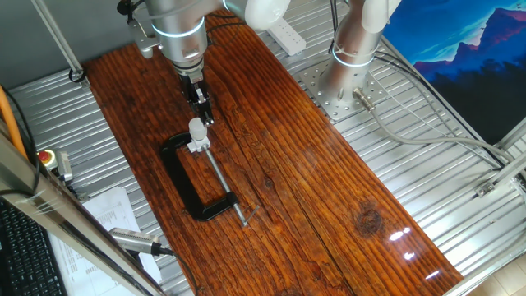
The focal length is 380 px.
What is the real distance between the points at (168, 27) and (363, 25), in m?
0.53
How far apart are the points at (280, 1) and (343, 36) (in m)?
0.44
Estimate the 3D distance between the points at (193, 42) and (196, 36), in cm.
1.3
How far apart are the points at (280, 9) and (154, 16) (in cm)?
22.5
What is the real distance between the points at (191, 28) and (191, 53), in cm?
6.1
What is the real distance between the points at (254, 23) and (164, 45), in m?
0.19
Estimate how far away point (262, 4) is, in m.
0.64
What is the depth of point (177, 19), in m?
0.68
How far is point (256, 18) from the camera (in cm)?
65.2
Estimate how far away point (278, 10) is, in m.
0.67
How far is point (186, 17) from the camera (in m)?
0.68
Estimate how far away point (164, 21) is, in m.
0.68
